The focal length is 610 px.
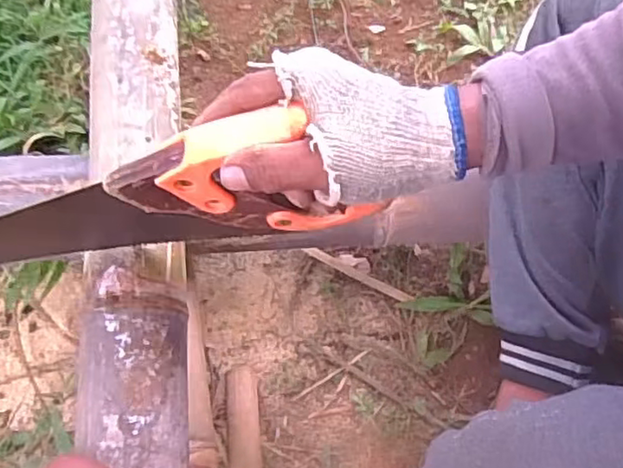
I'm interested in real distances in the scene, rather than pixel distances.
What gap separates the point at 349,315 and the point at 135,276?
25.6 centimetres

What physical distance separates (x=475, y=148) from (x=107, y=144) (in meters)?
0.322

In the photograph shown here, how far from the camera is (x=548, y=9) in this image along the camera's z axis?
488 millimetres

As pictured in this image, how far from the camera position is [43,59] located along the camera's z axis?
2.722 feet

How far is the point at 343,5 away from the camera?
0.866 m

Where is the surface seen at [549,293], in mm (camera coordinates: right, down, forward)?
(200, 50, 495)

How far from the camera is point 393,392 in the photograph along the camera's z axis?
1.981 feet

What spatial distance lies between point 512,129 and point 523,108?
0.043 feet

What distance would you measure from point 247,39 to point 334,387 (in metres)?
0.482

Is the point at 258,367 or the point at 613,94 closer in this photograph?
the point at 613,94

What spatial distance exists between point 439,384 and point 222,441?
22.4cm

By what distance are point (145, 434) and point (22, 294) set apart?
0.348 meters

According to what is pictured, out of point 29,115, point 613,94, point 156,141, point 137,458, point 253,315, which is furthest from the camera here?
point 29,115

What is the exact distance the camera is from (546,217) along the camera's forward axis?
0.486m

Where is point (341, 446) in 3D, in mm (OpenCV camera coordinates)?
(30, 211, 587)

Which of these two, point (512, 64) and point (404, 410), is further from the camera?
point (404, 410)

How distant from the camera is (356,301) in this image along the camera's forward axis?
663 millimetres

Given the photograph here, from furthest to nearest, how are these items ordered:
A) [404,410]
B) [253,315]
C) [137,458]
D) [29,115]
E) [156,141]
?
[29,115]
[253,315]
[404,410]
[156,141]
[137,458]

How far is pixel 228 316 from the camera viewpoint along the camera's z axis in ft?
2.197

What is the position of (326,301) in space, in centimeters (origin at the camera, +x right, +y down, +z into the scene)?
(1.8, 7.5, 66.6)

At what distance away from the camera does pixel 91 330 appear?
465 millimetres

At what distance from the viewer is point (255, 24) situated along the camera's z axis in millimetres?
862
